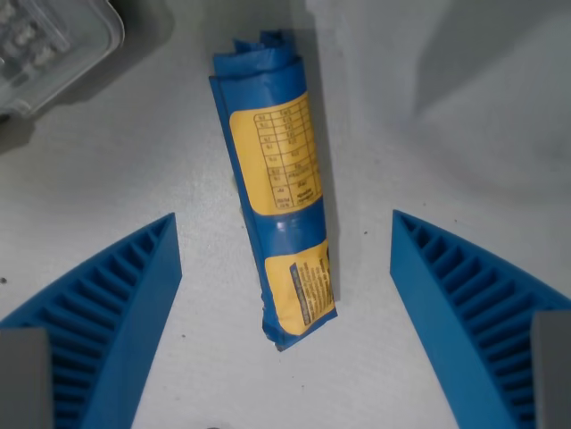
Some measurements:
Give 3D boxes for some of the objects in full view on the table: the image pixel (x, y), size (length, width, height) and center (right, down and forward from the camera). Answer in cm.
- blue rolled plastic package: [260, 89]; [14.7, 3.8, 2.9]; [-0.2, -0.6, 25.4] cm

